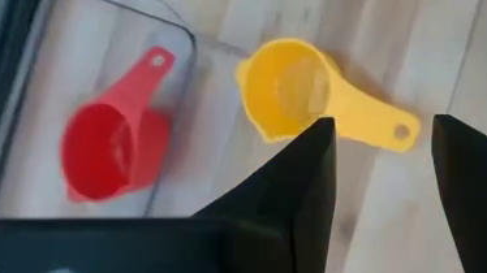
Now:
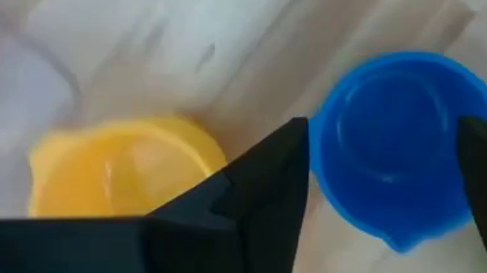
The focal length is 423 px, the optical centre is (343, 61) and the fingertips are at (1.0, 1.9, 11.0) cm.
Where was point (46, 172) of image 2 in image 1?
[244, 79]
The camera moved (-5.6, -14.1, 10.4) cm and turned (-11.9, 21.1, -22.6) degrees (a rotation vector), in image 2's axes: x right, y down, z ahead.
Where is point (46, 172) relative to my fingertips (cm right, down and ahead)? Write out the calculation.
Same point in image 1: (244, 79)
Lens distortion: small
Corrected for the turn = (244, 79) rotated by (11.9, -21.1, 22.6) degrees = (74, -96)
Shift in y = -96 - 172 = -268 px
Pixels from centre = -96 - 61 = -157 px
Depth = (focal length · move down - pixels from centre · move ahead) / shift = (423 · (-14.1) - (-157) · 10.4) / (-268) = (-5964.3 - (-1632.8)) / (-268) = -4331.5 / (-268) = 16.2 cm
Right of the camera = (x - centre x) · depth / focal length = (46 - 343) · 16.2 / 423 = -11.4 cm
Down from the camera = (y - centre y) · depth / focal length = (172 - 61) · 16.2 / 423 = 4.3 cm
Offset = (right, down, depth) - fingertips = (-11.4, 4.3, 16.2) - (1.0, 1.9, 11.0) = (-12.4, 2.4, 5.2) cm
Between the fingers? no
